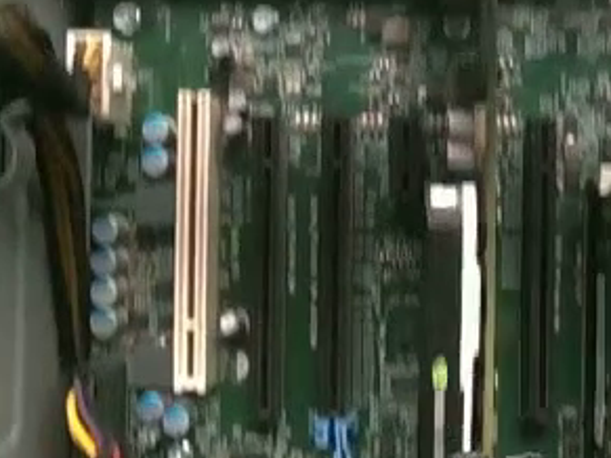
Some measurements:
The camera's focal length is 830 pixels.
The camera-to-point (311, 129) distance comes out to 26 cm.
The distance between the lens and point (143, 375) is 26 cm.
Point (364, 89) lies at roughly 25 cm from the camera.
